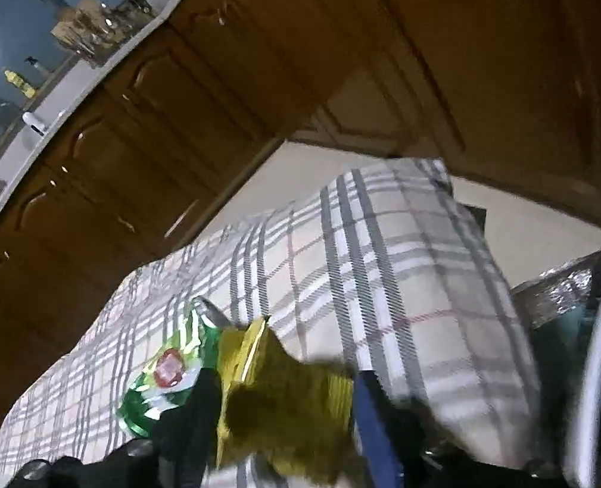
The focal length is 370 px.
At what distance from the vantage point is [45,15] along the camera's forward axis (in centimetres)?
116.3

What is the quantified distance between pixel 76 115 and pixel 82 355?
1.018 meters

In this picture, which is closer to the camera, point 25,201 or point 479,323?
point 479,323

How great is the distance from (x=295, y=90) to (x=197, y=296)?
2.823 ft

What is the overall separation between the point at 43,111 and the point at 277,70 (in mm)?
1090

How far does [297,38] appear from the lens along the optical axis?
0.740 m

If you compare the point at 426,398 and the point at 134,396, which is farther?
the point at 134,396

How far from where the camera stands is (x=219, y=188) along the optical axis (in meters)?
1.377

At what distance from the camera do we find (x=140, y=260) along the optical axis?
1.296 metres

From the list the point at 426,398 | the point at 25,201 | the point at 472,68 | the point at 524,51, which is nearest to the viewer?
the point at 426,398

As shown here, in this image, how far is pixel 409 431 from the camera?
0.077m

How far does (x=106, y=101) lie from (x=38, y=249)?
22.57 inches

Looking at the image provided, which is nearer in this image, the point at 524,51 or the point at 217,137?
the point at 524,51

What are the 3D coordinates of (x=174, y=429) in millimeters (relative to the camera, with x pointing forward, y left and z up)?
(76, 30, -44)

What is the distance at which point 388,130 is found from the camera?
83.1cm

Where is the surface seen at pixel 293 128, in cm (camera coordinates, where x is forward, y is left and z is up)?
(121.4, 2.1, 39.7)

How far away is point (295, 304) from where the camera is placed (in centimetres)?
18.0

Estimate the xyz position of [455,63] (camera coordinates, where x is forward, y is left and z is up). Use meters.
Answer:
(0.500, -0.248, 0.292)

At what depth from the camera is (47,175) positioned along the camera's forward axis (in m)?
1.021

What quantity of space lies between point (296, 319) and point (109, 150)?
120.1 centimetres

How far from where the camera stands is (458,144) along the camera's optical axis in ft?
2.225

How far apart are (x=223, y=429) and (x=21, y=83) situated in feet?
5.978

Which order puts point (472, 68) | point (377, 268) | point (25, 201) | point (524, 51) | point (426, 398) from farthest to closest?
point (25, 201)
point (472, 68)
point (524, 51)
point (377, 268)
point (426, 398)
